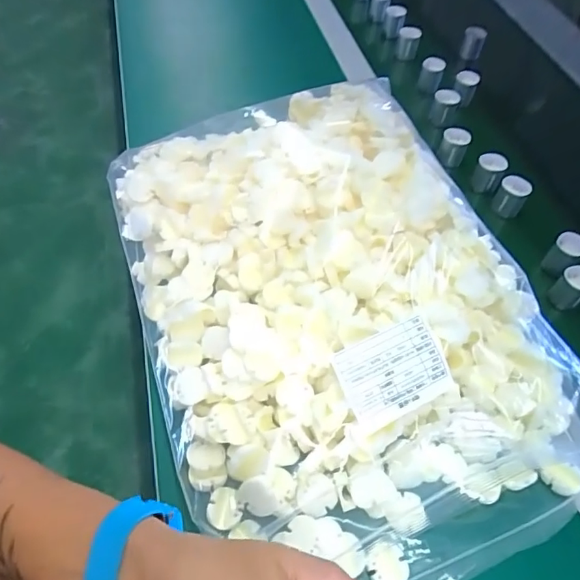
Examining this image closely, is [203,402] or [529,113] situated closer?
[203,402]

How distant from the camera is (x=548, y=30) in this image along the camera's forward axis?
144.2 centimetres

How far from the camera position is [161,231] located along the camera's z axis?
1.475 ft

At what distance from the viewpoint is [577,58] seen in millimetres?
1503

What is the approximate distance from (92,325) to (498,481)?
123.1cm

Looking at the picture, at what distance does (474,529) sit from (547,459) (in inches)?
3.09

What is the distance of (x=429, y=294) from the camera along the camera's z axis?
381 mm

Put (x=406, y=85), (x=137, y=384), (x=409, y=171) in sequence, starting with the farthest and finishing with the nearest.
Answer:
(x=137, y=384) > (x=406, y=85) > (x=409, y=171)

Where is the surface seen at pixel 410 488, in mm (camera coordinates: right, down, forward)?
(86, 143, 356)

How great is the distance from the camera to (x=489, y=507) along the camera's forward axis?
355 mm

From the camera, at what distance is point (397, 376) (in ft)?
1.140

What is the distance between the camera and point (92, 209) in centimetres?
164.5

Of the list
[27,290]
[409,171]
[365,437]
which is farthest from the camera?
[27,290]

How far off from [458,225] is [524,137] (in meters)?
1.458

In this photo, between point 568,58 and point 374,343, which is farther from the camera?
point 568,58

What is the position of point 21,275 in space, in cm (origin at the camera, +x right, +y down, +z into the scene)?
(-82.1, -4.3, 150.9)

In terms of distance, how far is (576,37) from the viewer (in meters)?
1.450

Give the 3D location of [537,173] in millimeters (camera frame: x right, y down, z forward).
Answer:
(850, -402, 1700)

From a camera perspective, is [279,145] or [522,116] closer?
[279,145]

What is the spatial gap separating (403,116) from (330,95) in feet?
0.271

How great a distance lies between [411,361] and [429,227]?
0.132m

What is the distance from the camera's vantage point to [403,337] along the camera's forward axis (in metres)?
0.355

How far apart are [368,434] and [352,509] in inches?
2.14
